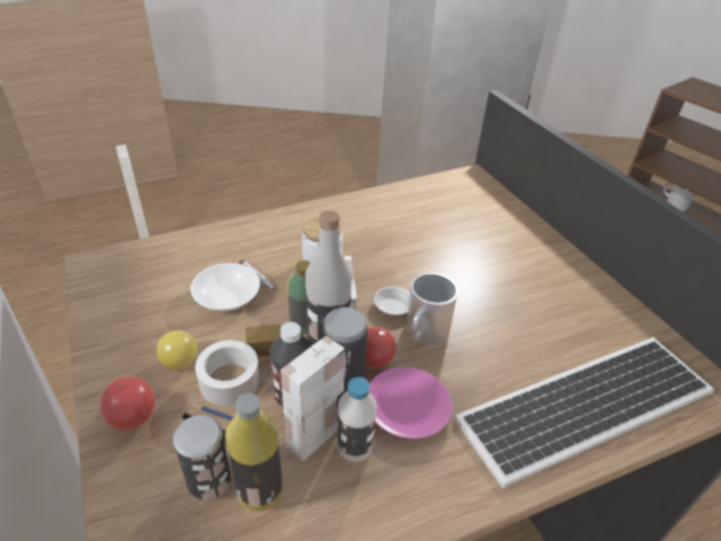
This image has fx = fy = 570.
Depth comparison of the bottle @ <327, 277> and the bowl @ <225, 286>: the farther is the bowl.
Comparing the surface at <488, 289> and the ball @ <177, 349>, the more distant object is the surface at <488, 289>.
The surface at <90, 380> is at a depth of 96.3cm.
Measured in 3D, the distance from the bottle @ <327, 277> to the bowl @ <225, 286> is 35.0cm.
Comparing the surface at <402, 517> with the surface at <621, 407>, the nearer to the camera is the surface at <402, 517>.
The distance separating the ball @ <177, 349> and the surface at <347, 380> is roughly 29.4cm.
